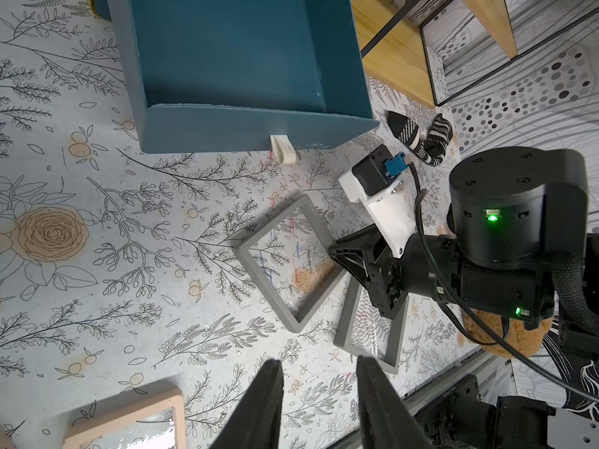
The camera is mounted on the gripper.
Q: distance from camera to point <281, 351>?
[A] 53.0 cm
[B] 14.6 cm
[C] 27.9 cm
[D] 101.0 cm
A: [C] 27.9 cm
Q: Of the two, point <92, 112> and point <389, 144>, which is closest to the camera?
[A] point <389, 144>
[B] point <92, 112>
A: [B] point <92, 112>
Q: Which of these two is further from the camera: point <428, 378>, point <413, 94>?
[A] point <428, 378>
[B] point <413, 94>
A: [B] point <413, 94>
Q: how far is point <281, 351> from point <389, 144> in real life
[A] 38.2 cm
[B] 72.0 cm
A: [A] 38.2 cm
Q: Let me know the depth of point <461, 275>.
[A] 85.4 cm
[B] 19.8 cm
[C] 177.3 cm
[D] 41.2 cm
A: [B] 19.8 cm
